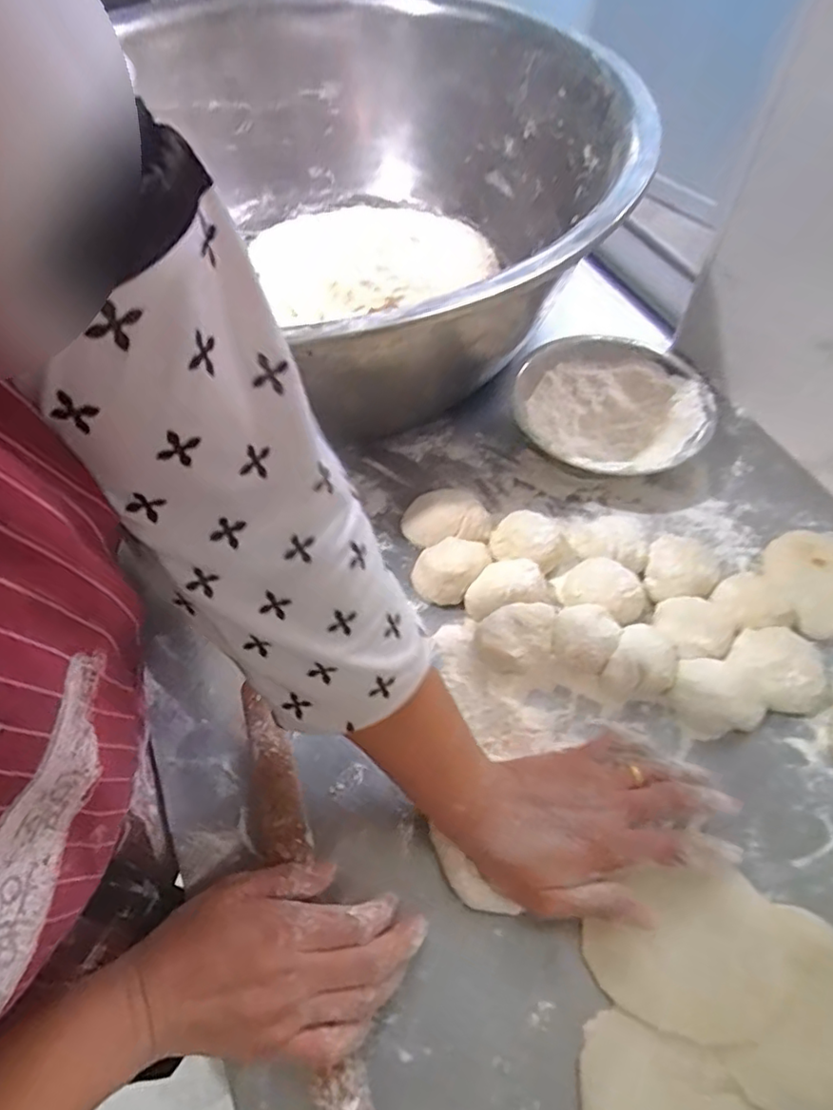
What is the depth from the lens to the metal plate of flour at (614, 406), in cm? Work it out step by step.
Opposite edges: (511, 405), (716, 405)
Physical span parallel to the image plane ≈ 18.7 cm
Span in the image = 716 − 511 = 205 px
Focal length ≈ 610 px
Depth = focal length × physical span ÷ span in the image = 610 × 18.7 ÷ 205 = 55.6 cm
